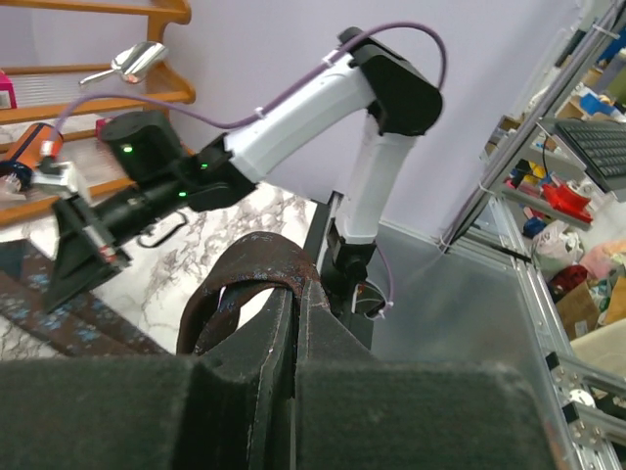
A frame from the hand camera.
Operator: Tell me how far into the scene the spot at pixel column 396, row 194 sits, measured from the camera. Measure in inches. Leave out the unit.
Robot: 36.7
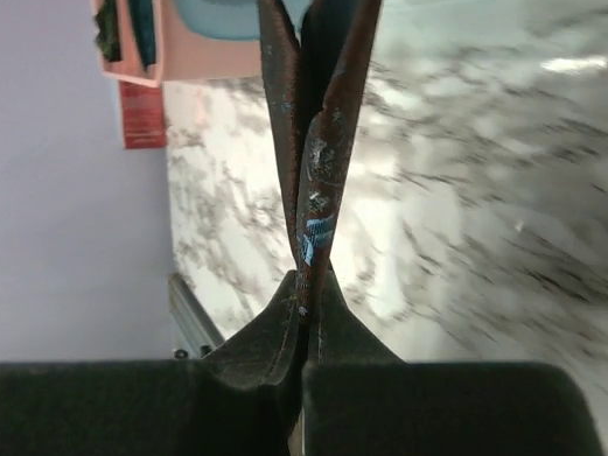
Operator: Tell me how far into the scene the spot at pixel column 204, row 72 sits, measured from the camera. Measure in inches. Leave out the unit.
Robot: 12.5
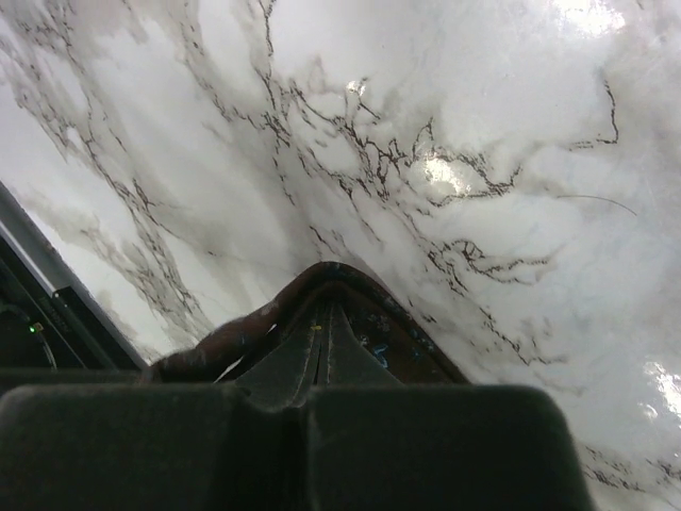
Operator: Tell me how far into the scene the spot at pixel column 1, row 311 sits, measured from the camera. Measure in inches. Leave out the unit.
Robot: 11.2
